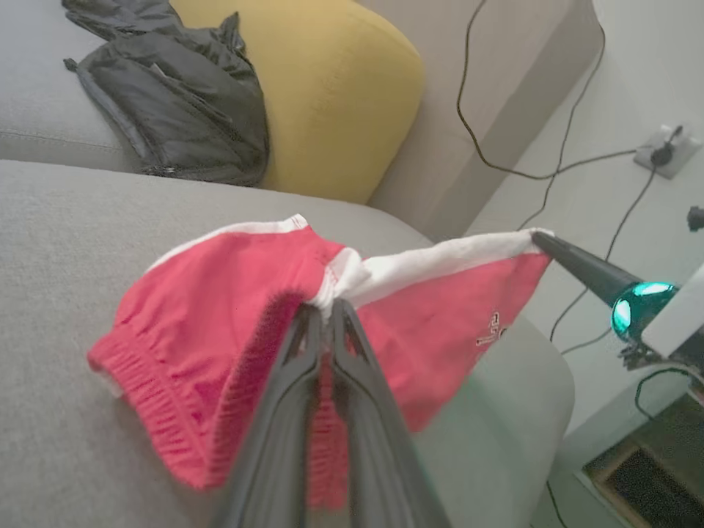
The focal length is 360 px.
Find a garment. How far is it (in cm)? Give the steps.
Pixel: (168, 78)
Opposite edges: (86, 92), (262, 92)
Size in pixels = 262 - 86 = 176 px
Actual size ~ 28.8 cm
Distance from the camera = focal length * actual size / size in pixels = 360 * 28.8 / 176 = 58.9 cm
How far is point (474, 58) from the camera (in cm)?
74.2
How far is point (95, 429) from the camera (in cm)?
16.3
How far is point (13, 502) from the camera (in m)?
0.130
